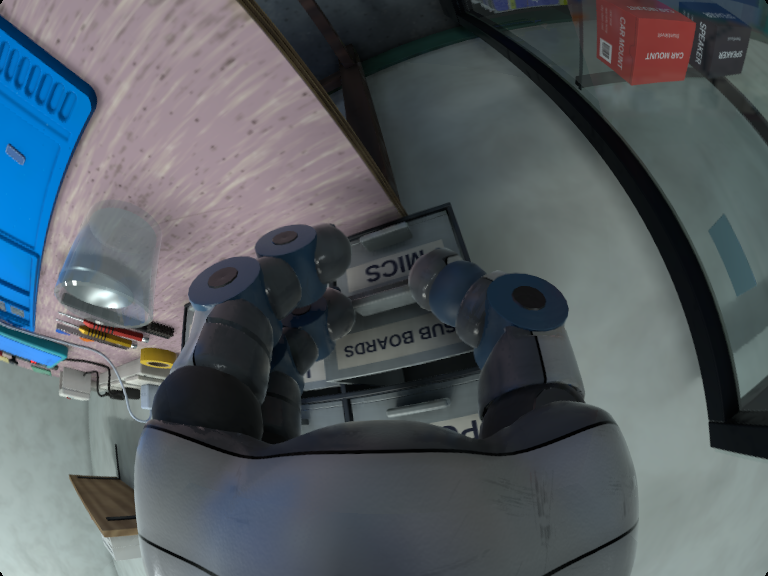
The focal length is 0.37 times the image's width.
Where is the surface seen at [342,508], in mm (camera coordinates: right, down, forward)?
(-5, 25, 25)

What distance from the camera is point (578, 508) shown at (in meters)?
0.026

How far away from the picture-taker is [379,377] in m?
0.185

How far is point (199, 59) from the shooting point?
0.061 metres

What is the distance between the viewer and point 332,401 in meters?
0.144

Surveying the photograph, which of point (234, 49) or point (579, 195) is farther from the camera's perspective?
point (579, 195)

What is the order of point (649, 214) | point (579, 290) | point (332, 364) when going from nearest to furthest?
point (332, 364), point (649, 214), point (579, 290)

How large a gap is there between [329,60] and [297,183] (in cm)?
77.9

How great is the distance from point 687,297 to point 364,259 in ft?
0.993

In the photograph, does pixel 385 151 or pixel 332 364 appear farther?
pixel 385 151

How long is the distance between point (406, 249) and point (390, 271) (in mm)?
16

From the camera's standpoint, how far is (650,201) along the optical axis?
0.194m

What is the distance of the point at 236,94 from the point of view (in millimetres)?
78

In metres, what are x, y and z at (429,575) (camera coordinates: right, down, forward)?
(0.005, 0.029, 0.019)

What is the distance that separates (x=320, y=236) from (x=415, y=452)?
7.4 cm

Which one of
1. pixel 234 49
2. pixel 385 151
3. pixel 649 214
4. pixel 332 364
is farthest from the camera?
pixel 385 151

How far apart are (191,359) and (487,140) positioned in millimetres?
479

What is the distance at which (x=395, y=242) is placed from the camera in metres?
0.162

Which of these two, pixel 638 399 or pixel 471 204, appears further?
pixel 471 204

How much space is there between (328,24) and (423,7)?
0.311m

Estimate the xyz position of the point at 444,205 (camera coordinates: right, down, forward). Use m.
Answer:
(0.035, -0.048, 0.159)

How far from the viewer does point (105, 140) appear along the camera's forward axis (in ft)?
0.227

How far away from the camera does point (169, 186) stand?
0.106 m
